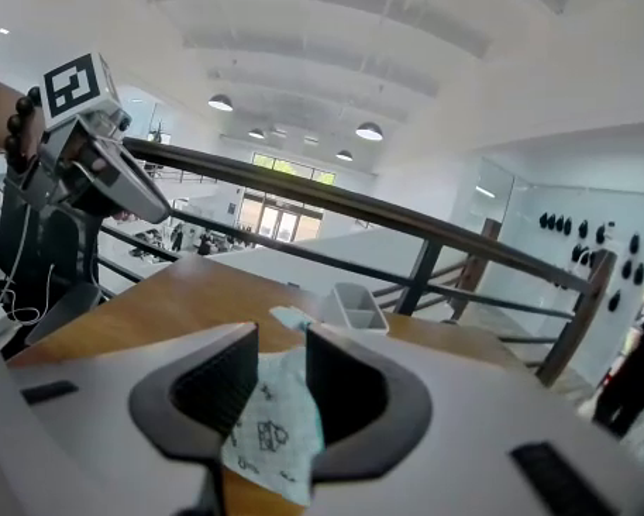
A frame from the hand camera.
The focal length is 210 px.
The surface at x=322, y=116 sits 17 ft from the camera.
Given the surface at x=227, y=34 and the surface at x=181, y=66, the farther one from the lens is the surface at x=181, y=66.
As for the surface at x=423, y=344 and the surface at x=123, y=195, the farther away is the surface at x=423, y=344.
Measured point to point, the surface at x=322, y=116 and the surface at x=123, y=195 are 21 ft apart.
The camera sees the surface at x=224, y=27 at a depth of 7 ft.
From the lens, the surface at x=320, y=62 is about 10 ft away.
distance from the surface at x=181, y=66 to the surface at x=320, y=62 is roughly 11 ft
